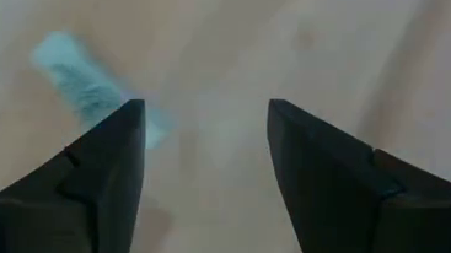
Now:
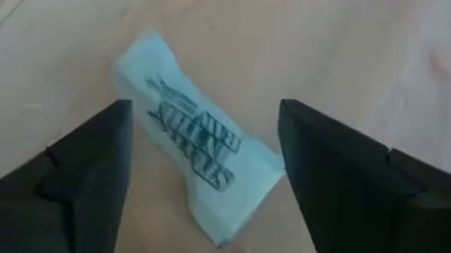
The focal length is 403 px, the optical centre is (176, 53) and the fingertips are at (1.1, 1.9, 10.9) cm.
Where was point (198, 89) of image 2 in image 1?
[97, 69]
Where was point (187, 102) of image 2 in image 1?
[86, 80]
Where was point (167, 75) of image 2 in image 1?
[71, 62]
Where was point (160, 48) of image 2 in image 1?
[65, 41]
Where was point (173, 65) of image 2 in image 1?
[78, 53]
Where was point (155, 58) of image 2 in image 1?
[61, 49]
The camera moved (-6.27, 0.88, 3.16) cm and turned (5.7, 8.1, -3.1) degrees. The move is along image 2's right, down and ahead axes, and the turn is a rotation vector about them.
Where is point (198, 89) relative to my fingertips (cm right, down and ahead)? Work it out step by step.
Match in image 1: (97, 69)
Lens distortion: small
Corrected for the turn = (97, 69) rotated by (-5.7, -8.1, 3.1) degrees = (33, 105)
Shift in x = 33 - 198 = -165 px
Pixels from centre = 33 - 176 = -143 px
Depth = (focal length * move right - pixels from centre * move ahead) / shift = (403 * (-6.27) - (-143) * 3.16) / (-165) = (-2526.81 - (-451.88)) / (-165) = -2074.93 / (-165) = 12.6 cm
Right of the camera = (x - centre x) * depth / focal length = (198 - 176) * 12.6 / 403 = 0.7 cm
Down from the camera = (y - centre y) * depth / focal length = (89 - 53) * 12.6 / 403 = 1.1 cm
Offset = (right, down, depth) - fingertips = (0.7, 1.1, 12.6) - (1.1, 1.9, 10.9) = (-0.4, -0.8, 1.7) cm
Between the fingers? no
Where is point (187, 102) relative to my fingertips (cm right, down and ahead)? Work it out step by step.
Match in image 1: (86, 80)
Lens distortion: small
Corrected for the turn = (86, 80) rotated by (-5.7, -8.1, 3.1) degrees = (20, 116)
Shift in x = 20 - 187 = -167 px
Pixels from centre = 20 - 176 = -156 px
Depth = (focal length * move right - pixels from centre * move ahead) / shift = (403 * (-6.27) - (-156) * 3.16) / (-167) = (-2526.81 - (-492.96)) / (-167) = -2033.85 / (-167) = 12.2 cm
Right of the camera = (x - centre x) * depth / focal length = (187 - 176) * 12.2 / 403 = 0.3 cm
Down from the camera = (y - centre y) * depth / focal length = (102 - 53) * 12.2 / 403 = 1.5 cm
Offset = (right, down, depth) - fingertips = (0.3, 1.5, 12.2) - (1.1, 1.9, 10.9) = (-0.8, -0.4, 1.3) cm
Between the fingers? maybe
